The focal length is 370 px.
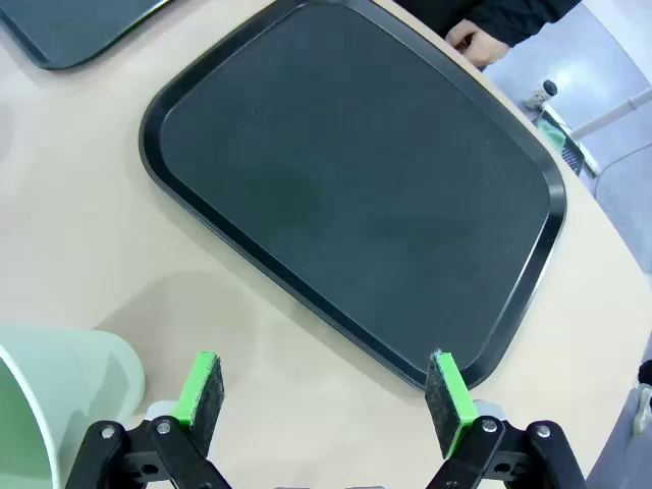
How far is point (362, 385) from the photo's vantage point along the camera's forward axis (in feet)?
0.865

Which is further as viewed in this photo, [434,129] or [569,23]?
[569,23]

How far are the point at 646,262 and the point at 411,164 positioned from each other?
83.34 inches

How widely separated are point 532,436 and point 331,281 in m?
0.196

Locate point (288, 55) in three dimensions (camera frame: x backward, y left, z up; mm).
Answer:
(-286, 33, 171)

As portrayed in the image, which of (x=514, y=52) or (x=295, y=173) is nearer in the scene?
(x=295, y=173)

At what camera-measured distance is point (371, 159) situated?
0.942 ft

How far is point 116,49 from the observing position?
0.258 meters

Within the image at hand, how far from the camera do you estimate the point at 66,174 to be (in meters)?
0.237

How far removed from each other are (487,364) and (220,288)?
0.218 metres

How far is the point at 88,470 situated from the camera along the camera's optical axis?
6.4 cm

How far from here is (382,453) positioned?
0.258 metres

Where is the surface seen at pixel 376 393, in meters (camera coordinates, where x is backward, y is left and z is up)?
(-0.264, -0.037, -0.106)

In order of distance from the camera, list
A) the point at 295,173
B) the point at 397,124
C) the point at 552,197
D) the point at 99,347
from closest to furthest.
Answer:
the point at 99,347 → the point at 295,173 → the point at 397,124 → the point at 552,197

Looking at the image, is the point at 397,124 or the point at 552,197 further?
the point at 552,197

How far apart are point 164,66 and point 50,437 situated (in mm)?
290

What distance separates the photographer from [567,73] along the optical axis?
154.5 cm

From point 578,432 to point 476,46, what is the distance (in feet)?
1.633

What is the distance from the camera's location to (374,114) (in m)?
0.294

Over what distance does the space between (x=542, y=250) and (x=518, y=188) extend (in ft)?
0.205

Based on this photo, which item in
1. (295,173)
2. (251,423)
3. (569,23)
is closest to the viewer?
(251,423)

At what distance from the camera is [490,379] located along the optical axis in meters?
0.287

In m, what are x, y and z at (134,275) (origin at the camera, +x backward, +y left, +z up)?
(-0.240, 0.138, -0.016)
